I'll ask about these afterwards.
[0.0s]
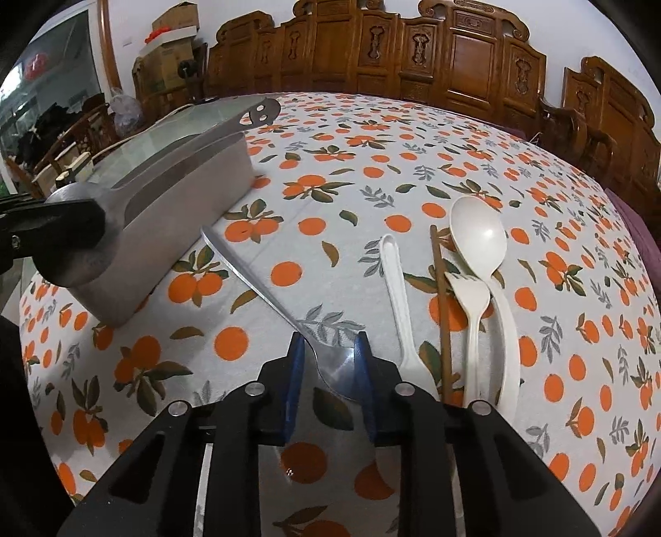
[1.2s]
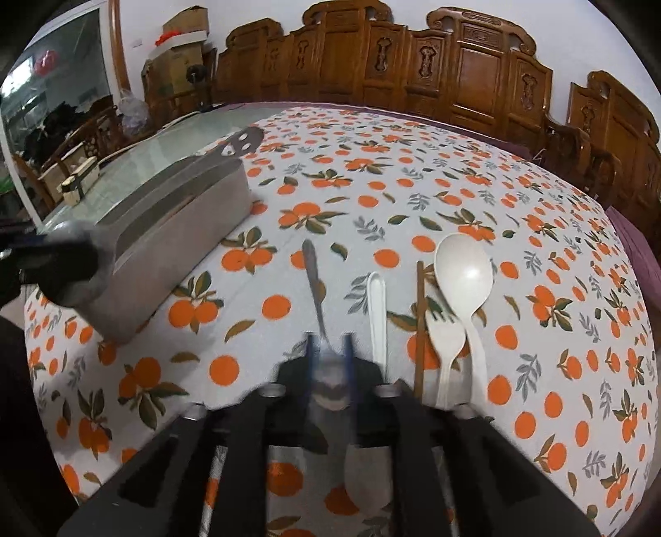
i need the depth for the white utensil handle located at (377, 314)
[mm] 168 millimetres.
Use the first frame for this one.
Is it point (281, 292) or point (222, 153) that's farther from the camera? Point (222, 153).
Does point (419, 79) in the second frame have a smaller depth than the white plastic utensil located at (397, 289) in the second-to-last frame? No.
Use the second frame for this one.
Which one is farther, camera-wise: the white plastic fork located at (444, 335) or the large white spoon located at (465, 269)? The large white spoon.
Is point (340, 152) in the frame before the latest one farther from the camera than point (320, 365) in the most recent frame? Yes.
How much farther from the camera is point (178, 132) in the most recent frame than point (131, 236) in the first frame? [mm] 473 millimetres.
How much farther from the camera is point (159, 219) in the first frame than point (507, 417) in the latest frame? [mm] 36 millimetres.
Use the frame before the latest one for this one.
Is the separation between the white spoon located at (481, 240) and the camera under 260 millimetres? Yes.
